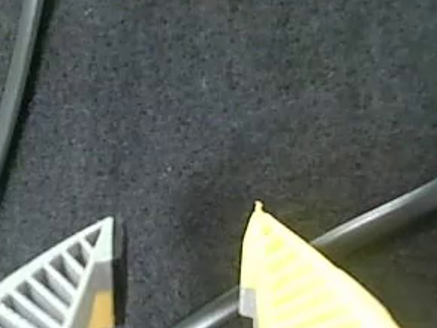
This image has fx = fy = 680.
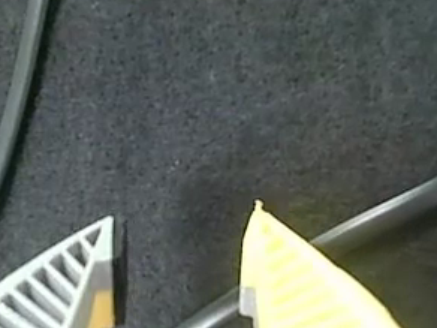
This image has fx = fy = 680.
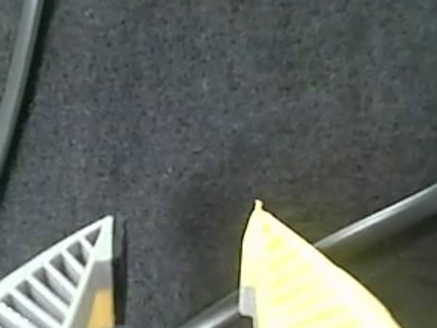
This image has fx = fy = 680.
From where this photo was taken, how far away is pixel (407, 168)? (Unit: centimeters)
12.7 centimetres
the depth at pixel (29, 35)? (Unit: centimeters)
14.1 centimetres
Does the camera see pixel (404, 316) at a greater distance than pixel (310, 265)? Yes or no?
Yes
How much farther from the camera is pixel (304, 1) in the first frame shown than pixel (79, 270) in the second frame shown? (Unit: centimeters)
2.4 centimetres
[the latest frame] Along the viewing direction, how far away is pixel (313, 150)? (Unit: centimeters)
13.0 centimetres
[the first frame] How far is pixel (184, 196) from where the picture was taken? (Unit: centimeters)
13.6 centimetres
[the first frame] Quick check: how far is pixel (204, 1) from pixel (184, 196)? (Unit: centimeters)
3.9 centimetres
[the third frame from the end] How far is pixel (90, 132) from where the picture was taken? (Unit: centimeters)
14.0 centimetres
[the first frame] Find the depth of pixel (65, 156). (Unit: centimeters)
14.2 centimetres
